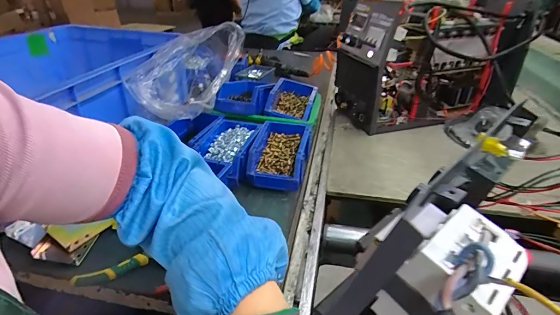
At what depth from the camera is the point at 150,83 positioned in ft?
2.254

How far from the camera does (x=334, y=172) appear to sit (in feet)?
2.291

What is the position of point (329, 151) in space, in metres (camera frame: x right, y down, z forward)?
(0.119, -0.015, 0.766)

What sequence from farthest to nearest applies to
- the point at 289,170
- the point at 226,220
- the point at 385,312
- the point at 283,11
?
1. the point at 283,11
2. the point at 289,170
3. the point at 226,220
4. the point at 385,312

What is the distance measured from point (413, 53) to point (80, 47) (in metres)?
0.922

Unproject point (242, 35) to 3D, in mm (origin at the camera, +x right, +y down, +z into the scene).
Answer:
(-85, -280, 726)

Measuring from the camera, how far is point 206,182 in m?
0.319

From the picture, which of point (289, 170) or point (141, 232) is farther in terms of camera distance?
point (289, 170)

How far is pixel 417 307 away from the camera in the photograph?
18.6cm

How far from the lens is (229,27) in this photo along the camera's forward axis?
2.422ft

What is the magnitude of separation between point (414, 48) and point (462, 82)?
0.285 m

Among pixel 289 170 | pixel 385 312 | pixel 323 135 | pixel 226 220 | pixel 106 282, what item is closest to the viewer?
pixel 385 312

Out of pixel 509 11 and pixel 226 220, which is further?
pixel 509 11

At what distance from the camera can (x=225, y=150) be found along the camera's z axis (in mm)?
618

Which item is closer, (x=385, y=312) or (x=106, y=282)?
(x=385, y=312)

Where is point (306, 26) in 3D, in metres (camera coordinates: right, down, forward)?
(0.180, -0.887, 2.157)

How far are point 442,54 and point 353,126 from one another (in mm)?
282

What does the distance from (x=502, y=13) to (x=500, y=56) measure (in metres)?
0.193

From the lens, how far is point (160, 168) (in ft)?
0.937

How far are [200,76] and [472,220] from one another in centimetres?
76.8

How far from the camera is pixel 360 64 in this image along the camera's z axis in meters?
0.783

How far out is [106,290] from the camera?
1.422 feet

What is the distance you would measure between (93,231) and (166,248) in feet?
0.893
